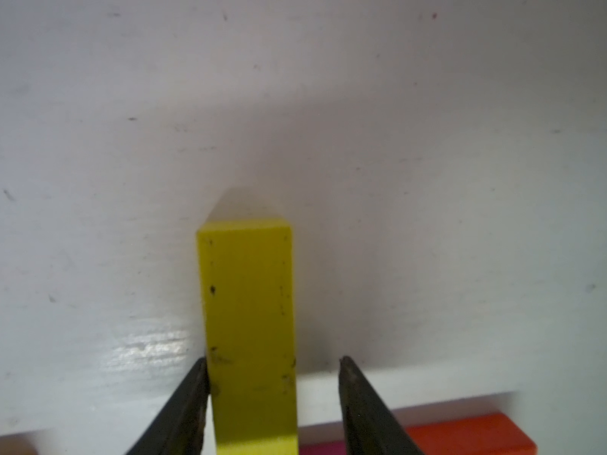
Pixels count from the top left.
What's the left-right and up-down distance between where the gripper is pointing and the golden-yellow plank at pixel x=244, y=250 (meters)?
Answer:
left by 0.008 meters; up by 0.049 meters
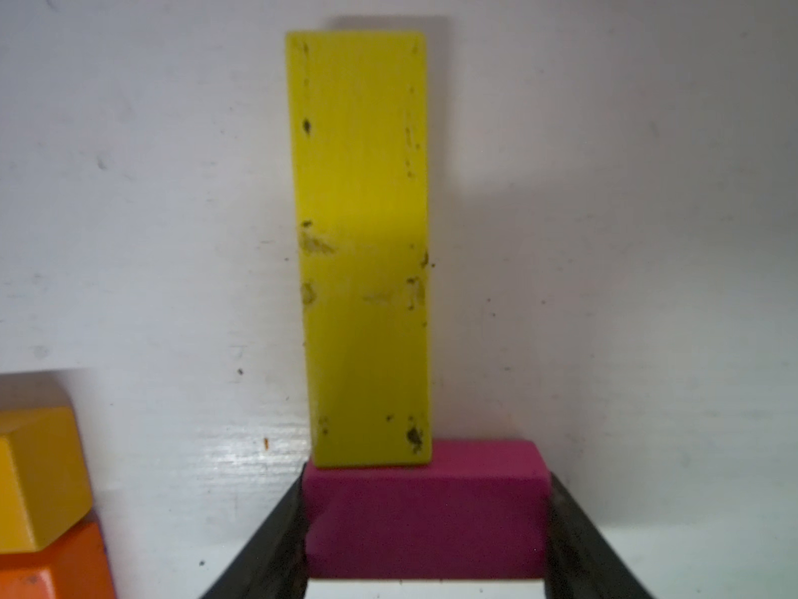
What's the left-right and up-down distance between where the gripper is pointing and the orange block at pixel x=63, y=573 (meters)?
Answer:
left by 0.090 meters; down by 0.008 meters
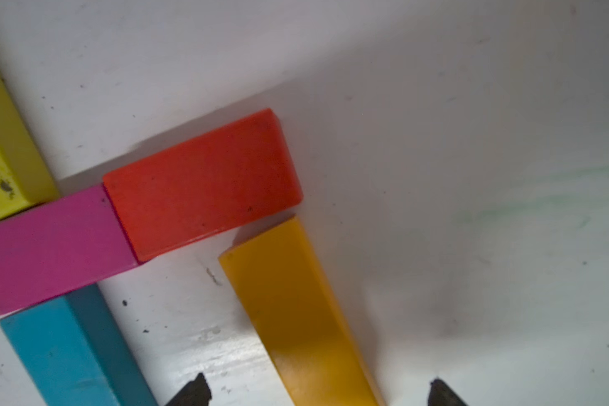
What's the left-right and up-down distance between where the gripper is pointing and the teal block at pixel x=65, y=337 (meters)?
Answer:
left by 0.089 meters; up by 0.012 meters
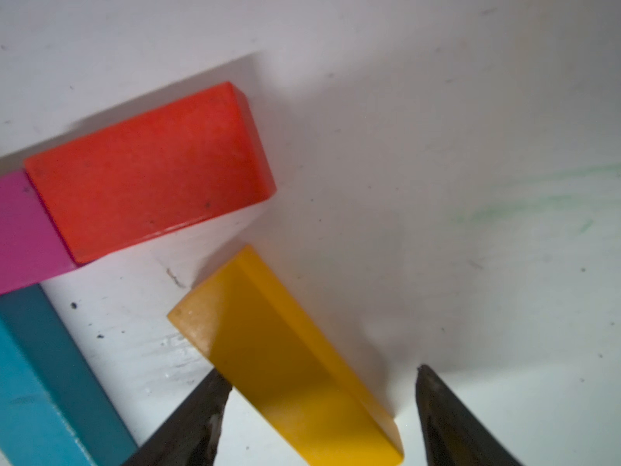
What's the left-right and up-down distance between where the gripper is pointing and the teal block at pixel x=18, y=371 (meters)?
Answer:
left by 0.095 meters; up by 0.014 meters
